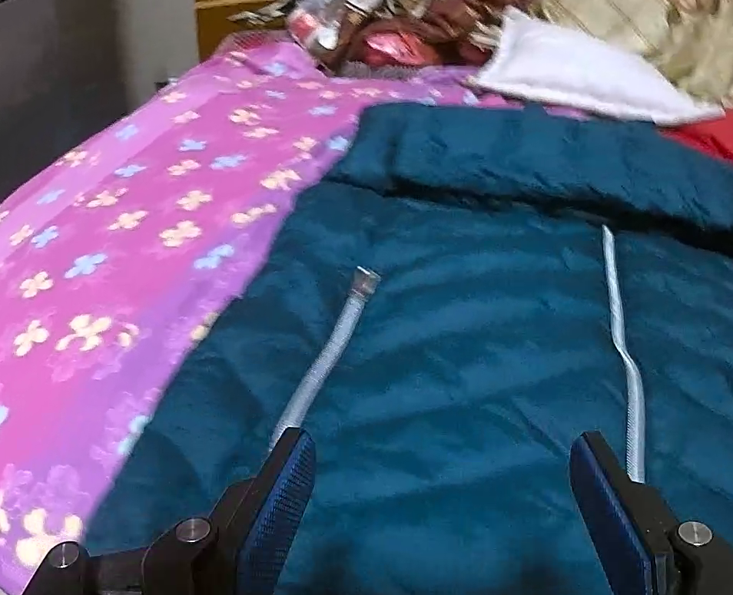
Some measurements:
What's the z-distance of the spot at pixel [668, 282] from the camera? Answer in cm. 31.5 centimeters
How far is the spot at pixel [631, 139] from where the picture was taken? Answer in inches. 15.4 inches
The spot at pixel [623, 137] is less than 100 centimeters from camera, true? yes
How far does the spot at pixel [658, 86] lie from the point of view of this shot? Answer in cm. 67.7 centimeters
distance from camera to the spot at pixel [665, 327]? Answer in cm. 27.4 centimeters
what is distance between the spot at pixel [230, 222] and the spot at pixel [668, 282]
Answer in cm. 38.2 centimeters
